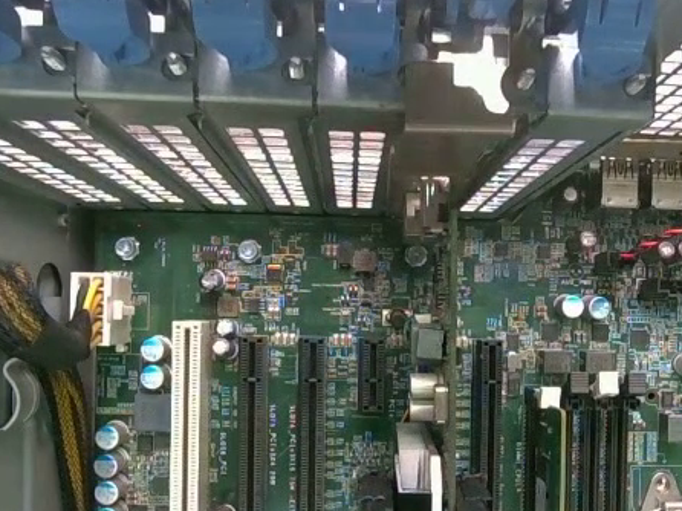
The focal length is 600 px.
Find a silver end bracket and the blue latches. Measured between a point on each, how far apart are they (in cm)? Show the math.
Silver end bracket: pixel (456, 94), depth ~ 10.9 cm
Blue latches: pixel (363, 5), depth ~ 9.1 cm
Gap in the image plane ~ 1.7 cm
Depth gap = 10.9 - 9.1 = 1.8 cm
Straight-line distance = sqrt(gap in the image plane**2 + depth gap**2) = sqrt(1.7**2 + 1.8**2) = 2.5 cm
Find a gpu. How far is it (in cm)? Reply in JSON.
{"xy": [422, 485], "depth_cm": 14.1}
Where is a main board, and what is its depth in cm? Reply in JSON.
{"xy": [295, 294], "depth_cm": 21.2}
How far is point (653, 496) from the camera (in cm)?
22.0
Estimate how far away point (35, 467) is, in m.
0.18
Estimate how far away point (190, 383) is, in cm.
19.7
